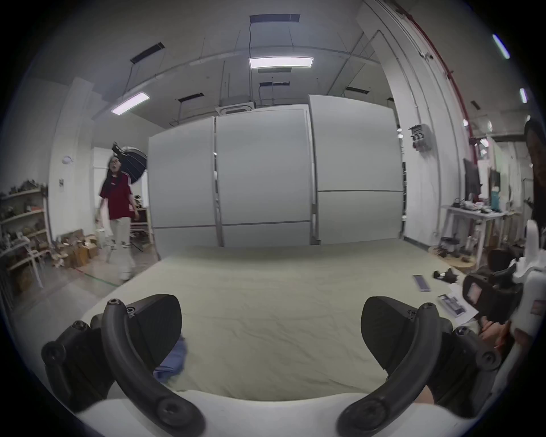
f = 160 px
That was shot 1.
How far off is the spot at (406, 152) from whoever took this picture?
about 1.94 m
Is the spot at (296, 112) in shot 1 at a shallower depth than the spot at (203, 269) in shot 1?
nope
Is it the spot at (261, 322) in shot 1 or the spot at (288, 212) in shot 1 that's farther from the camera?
the spot at (288, 212) in shot 1
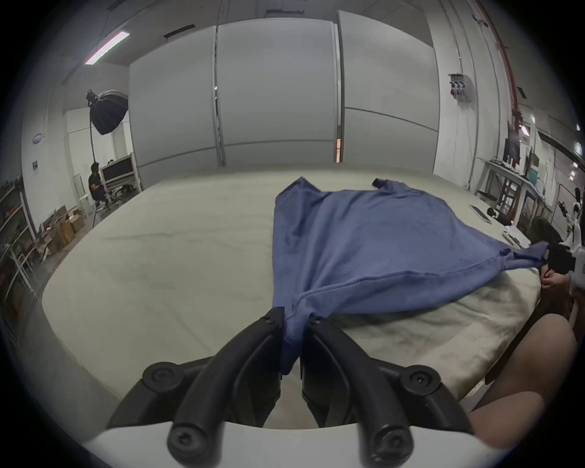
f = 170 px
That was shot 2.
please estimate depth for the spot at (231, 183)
about 0.64 m
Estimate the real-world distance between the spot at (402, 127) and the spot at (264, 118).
about 1.28 m
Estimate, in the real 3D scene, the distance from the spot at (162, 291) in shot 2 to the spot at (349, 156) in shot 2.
about 1.58 m
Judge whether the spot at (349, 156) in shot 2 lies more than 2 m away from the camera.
nope
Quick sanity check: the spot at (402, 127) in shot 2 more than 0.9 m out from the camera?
yep
